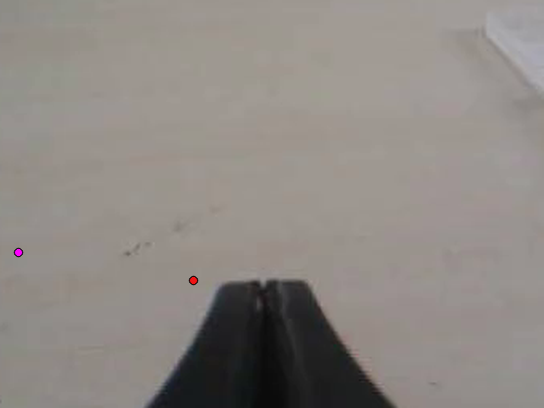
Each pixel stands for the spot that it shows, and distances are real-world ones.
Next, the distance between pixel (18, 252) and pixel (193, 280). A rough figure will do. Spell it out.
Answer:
Nine centimetres.
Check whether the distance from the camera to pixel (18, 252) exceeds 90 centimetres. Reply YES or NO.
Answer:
NO.
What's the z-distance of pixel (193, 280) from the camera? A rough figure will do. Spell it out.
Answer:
Thirty-seven centimetres.
